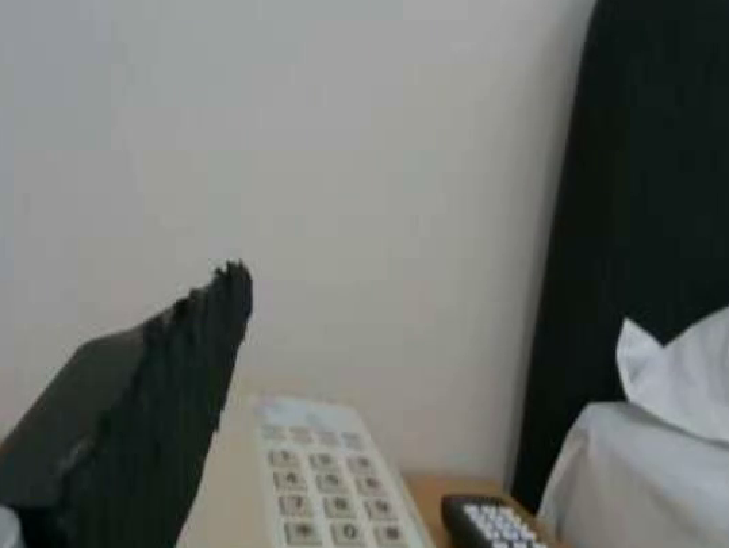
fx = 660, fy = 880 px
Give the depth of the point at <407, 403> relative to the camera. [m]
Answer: Looks like 0.593 m.
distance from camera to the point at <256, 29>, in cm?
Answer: Its depth is about 52.7 cm.
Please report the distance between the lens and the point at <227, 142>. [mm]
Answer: Somewhere near 528 mm.
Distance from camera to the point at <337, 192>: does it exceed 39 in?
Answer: no
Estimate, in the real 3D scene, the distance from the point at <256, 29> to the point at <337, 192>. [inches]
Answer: Just about 4.4 in.
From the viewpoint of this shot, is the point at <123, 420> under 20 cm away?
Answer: yes
